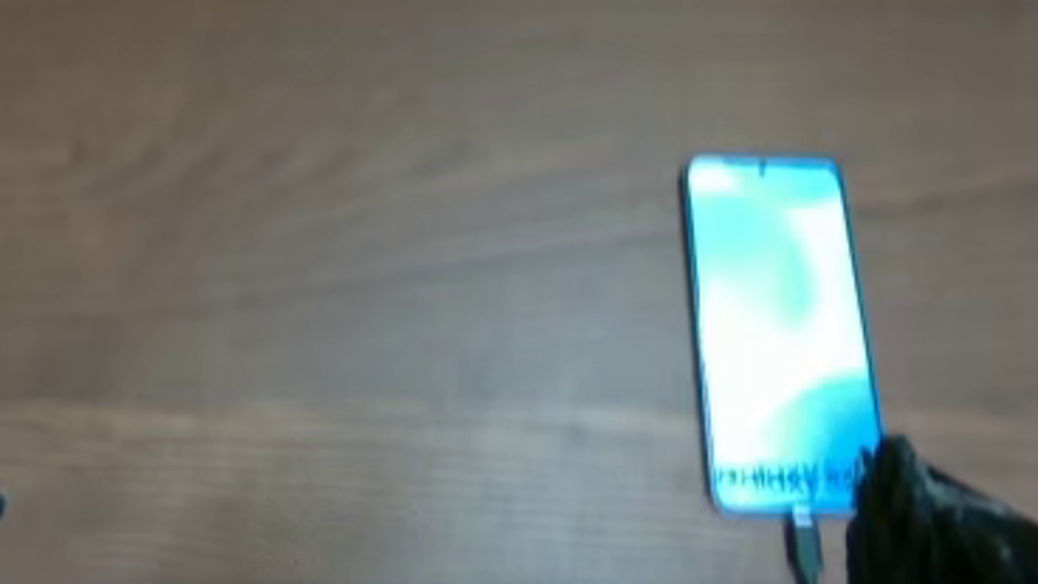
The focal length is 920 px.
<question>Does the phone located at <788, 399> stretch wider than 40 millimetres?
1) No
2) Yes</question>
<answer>2) Yes</answer>
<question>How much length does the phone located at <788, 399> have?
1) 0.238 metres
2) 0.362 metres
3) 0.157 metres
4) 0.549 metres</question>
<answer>3) 0.157 metres</answer>
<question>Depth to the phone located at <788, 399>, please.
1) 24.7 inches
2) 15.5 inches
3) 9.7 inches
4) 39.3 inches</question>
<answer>2) 15.5 inches</answer>
